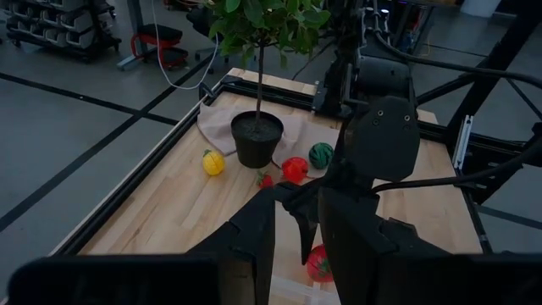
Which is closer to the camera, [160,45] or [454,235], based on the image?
[454,235]

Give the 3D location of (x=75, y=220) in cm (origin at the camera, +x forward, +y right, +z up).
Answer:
(141.0, -102.3, -34.0)

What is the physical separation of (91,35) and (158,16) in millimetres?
1208

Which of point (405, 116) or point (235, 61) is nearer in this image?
point (405, 116)

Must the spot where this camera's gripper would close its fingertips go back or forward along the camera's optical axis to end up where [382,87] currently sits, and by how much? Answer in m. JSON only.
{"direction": "forward", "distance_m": 0.205}

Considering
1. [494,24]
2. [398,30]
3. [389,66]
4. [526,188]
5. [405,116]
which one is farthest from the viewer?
[494,24]

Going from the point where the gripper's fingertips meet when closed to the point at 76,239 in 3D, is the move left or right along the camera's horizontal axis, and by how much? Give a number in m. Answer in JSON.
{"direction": "left", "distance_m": 0.344}

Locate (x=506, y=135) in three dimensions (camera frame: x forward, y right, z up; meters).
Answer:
(2.495, 2.143, 0.177)

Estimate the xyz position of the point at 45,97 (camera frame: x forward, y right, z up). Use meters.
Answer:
(2.190, -1.836, 0.469)

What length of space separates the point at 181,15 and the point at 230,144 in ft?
12.294

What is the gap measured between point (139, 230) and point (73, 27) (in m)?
2.815

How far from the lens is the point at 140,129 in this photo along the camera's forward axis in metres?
2.020

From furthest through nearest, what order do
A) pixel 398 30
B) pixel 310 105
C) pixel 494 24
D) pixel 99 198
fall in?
1. pixel 494 24
2. pixel 398 30
3. pixel 99 198
4. pixel 310 105

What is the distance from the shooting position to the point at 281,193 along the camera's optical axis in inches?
14.35

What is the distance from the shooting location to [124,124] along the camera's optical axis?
6.704 ft

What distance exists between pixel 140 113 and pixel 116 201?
184.7 cm

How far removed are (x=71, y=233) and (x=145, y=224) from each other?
11.6 centimetres

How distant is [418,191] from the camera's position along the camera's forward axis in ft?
2.185

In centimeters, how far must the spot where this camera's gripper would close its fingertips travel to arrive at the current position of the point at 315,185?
24.8

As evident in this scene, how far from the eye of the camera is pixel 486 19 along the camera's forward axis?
17.204 feet

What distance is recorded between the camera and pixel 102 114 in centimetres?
210.2

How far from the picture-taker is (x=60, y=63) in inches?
102.59

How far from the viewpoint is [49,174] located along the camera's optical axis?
161.4 cm

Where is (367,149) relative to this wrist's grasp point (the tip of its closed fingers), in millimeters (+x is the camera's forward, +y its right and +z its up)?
(143, 77, 24)

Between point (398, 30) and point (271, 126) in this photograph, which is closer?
point (271, 126)

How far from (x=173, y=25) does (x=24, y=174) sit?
2.538 meters

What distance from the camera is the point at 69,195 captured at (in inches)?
59.93
